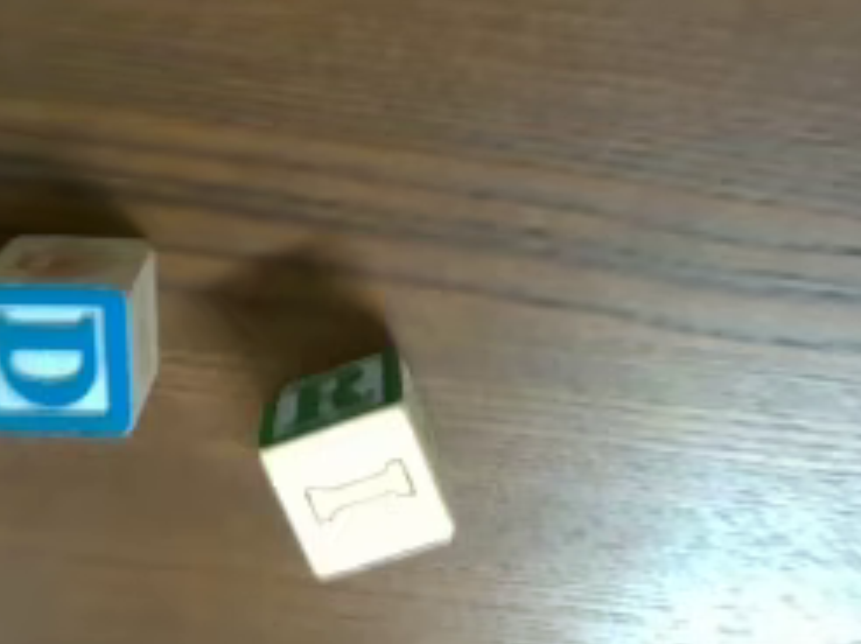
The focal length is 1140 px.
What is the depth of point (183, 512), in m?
0.256
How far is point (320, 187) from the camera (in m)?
0.227
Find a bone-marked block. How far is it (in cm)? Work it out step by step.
Location: (348, 446)
Edges: (322, 375), (384, 561)
Size in the image = √((384 − 322)² + (561 − 375)²) = 196 px
True size ≈ 3.9 cm
Depth = focal length × true size ÷ size in the image = 1140 × 3.9 ÷ 196 = 22.7 cm
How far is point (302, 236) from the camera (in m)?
0.231
